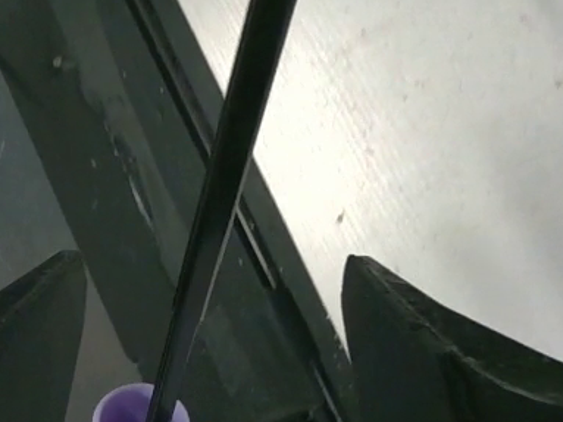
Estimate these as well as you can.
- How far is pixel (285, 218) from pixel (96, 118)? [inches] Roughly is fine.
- About 7 inches apart.
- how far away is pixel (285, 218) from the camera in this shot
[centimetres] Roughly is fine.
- 45 centimetres from the camera.
